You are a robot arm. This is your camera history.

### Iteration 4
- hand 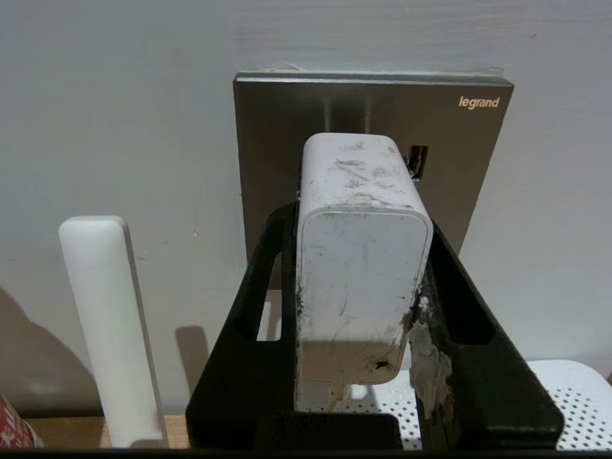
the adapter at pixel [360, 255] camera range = 4 inches

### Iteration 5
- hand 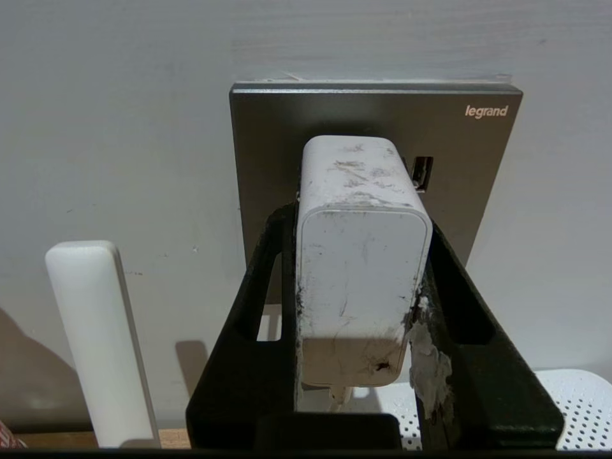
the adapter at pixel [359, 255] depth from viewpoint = 4 inches
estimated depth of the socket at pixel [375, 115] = 5 inches
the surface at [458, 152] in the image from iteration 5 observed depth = 5 inches
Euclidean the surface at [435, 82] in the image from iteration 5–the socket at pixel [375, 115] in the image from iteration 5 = 1 inch
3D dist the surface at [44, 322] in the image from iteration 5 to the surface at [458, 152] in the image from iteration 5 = 7 inches
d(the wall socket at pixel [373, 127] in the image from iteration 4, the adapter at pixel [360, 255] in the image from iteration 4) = 2 inches
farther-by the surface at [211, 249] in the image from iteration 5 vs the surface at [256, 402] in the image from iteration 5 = 4 inches
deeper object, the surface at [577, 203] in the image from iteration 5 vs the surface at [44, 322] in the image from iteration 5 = the surface at [44, 322] in the image from iteration 5
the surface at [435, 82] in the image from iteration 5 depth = 5 inches
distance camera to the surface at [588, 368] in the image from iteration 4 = 9 inches
